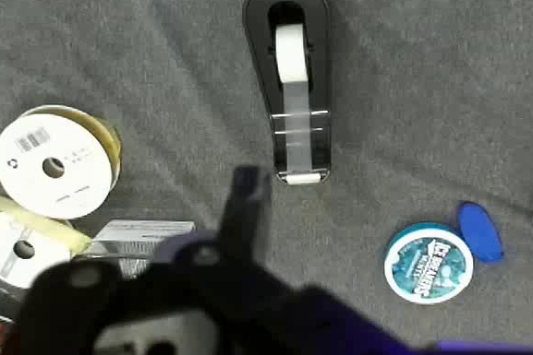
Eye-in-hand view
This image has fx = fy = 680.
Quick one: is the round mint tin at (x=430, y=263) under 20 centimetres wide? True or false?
True

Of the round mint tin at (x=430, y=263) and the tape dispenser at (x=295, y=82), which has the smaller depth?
The tape dispenser

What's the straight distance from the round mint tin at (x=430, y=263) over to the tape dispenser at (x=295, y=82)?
About 21 centimetres

